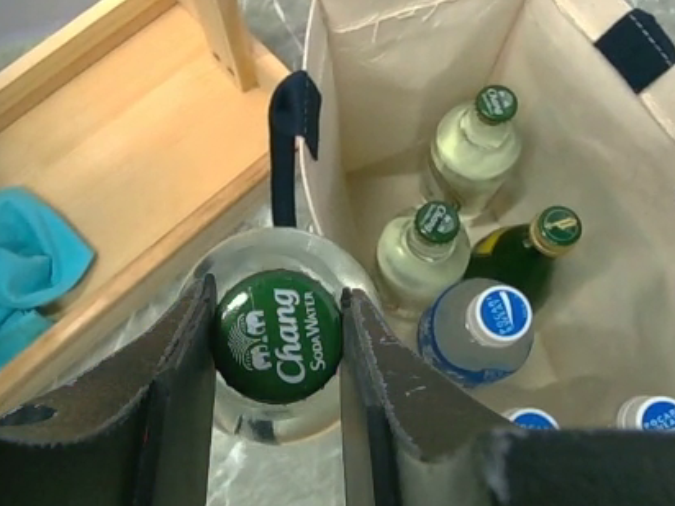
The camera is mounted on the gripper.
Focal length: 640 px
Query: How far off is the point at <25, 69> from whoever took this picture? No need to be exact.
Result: Approximately 0.55 meters.
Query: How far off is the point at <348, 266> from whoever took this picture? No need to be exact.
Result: Approximately 0.17 meters.
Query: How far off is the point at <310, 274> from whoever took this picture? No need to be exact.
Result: Approximately 0.16 meters.
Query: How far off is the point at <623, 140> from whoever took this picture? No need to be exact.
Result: Approximately 0.37 meters.
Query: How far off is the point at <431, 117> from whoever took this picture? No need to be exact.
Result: Approximately 0.48 meters.
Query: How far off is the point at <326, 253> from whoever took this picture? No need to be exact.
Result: Approximately 0.17 meters.
